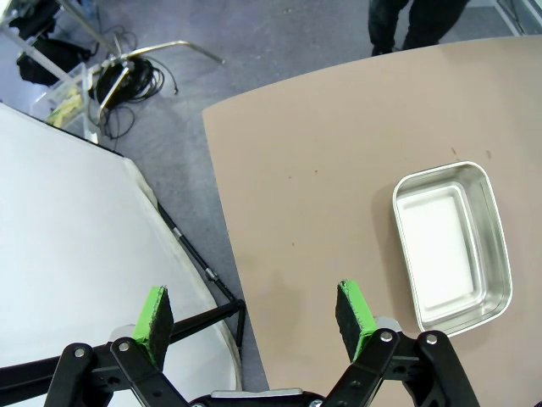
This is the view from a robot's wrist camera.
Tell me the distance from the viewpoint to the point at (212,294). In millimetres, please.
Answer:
1245 mm
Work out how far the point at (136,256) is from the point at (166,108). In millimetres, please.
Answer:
809 mm
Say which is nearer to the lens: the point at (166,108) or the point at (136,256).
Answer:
The point at (136,256)
